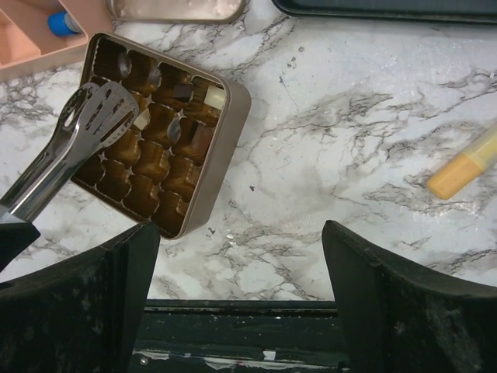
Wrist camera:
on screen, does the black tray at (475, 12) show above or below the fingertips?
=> above
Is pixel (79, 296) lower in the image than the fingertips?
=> yes
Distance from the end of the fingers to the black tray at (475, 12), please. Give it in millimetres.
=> 278 millimetres
